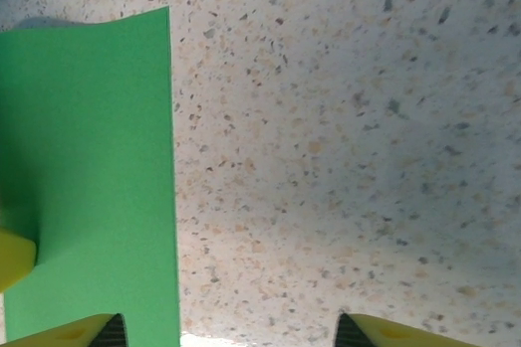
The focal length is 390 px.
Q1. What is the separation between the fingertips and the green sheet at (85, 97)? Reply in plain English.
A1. Distance is 12.6 centimeters.

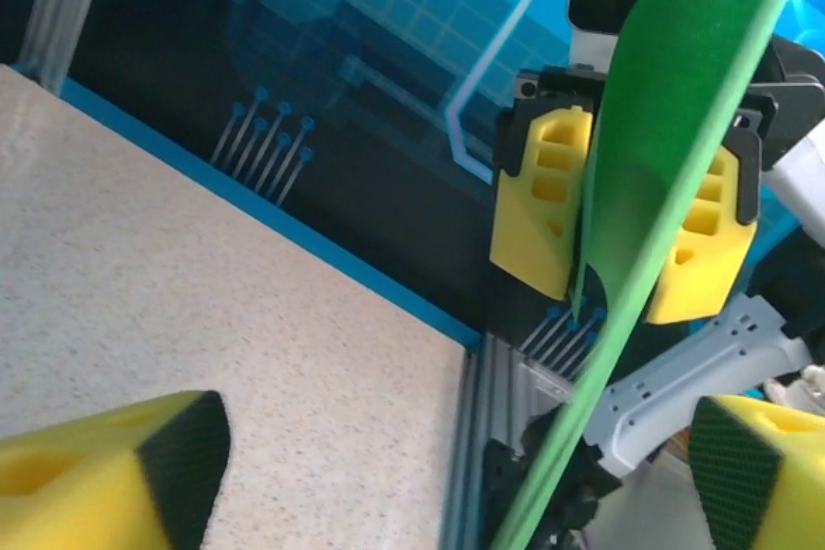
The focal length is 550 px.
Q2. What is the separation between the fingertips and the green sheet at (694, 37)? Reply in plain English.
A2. Distance is 8.0 centimeters.

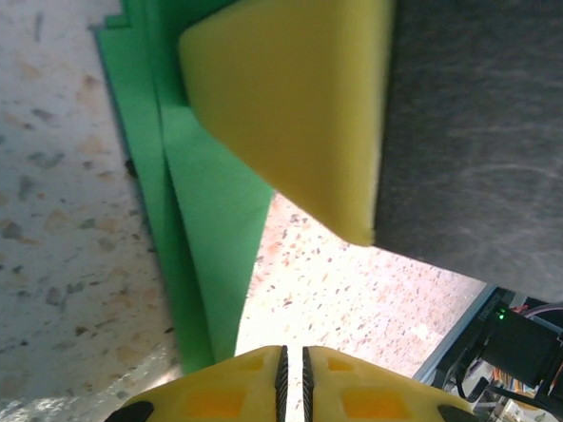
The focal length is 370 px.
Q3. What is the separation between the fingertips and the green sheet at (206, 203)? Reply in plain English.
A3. Distance is 4.6 centimeters.

